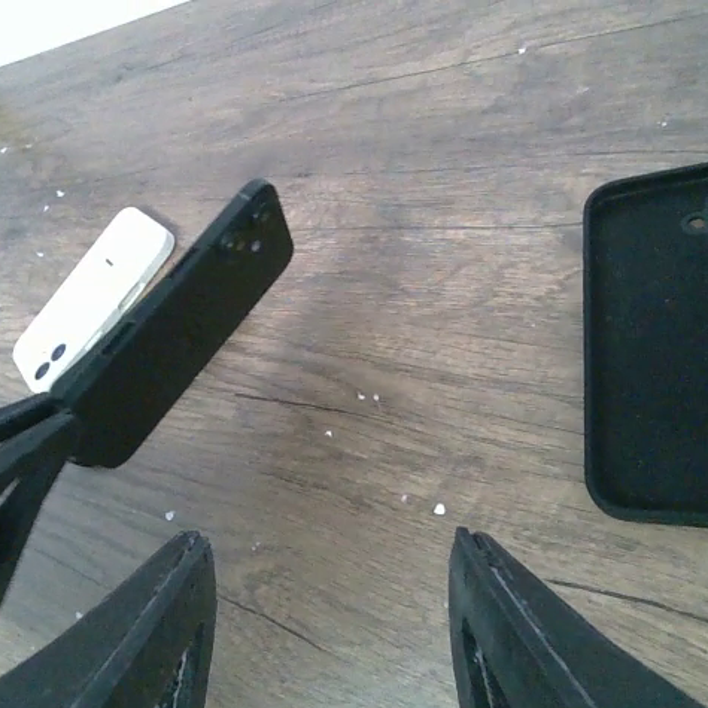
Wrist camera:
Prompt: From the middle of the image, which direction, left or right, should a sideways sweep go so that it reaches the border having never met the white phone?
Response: right

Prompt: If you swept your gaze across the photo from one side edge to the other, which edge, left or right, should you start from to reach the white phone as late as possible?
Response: right

